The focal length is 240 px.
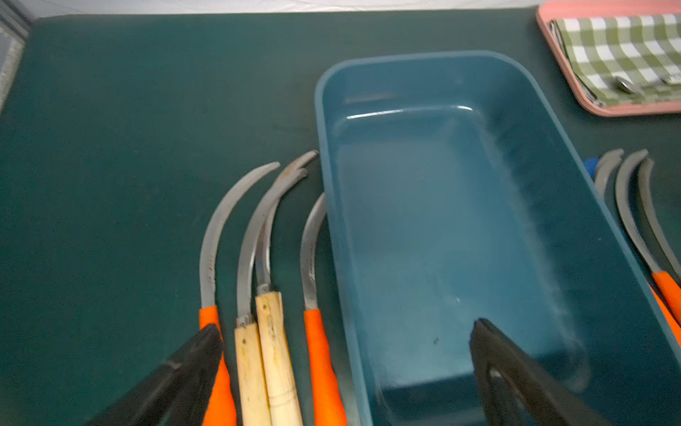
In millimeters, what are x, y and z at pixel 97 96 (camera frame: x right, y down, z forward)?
(-317, -138, 313)

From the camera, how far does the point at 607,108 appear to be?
12.70 inches

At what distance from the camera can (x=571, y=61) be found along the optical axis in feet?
1.15

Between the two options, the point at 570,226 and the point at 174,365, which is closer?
the point at 174,365

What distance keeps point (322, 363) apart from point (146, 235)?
0.731 ft

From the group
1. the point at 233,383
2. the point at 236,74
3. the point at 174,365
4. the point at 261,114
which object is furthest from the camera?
the point at 236,74

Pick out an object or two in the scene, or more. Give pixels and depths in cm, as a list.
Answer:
- orange-handled sickle (323, 354): 22.2 cm

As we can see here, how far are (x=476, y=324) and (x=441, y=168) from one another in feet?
0.79

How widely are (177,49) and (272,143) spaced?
0.689 ft

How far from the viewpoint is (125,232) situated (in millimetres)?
257

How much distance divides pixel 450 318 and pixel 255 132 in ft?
0.99

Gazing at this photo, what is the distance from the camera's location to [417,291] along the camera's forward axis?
24.7cm

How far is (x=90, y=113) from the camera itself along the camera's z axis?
0.30 metres

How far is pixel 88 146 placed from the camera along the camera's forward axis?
288mm

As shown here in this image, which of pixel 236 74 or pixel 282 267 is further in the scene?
pixel 236 74

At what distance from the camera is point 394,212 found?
0.898 ft

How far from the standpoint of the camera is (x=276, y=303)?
0.747 ft

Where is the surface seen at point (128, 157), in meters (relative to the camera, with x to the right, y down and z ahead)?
(-0.252, -0.057, 0.286)
